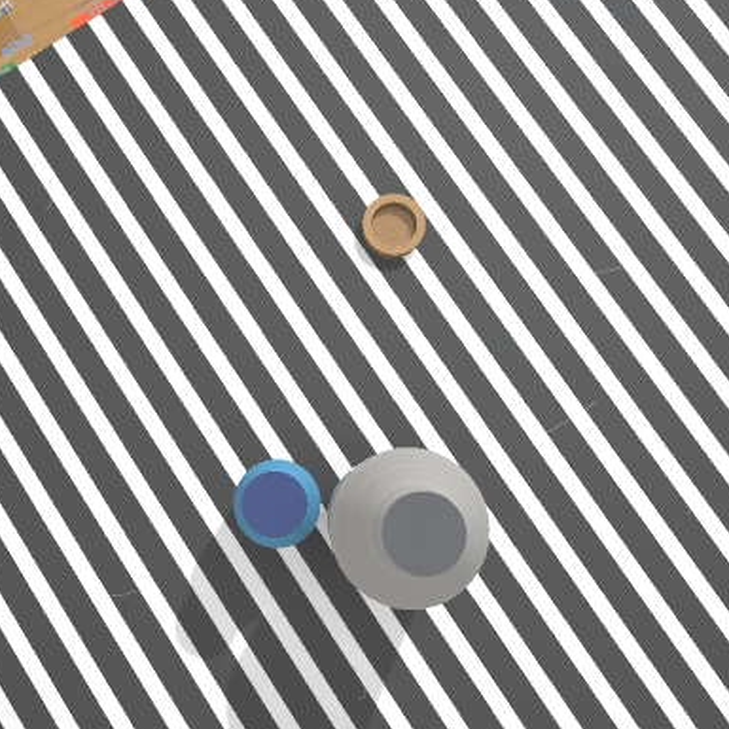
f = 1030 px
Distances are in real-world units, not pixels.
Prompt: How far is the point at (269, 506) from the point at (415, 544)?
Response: about 11 cm

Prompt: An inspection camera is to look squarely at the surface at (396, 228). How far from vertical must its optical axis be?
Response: about 0 degrees

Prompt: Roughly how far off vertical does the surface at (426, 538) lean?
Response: about 90 degrees

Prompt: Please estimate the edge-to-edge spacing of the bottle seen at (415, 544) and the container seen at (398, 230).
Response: about 11 cm

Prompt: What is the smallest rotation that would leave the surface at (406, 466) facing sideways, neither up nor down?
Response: about 26 degrees

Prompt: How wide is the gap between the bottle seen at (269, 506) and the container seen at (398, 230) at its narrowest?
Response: about 13 cm

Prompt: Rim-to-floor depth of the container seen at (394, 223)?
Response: about 1 cm

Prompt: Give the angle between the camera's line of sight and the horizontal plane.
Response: about 83 degrees

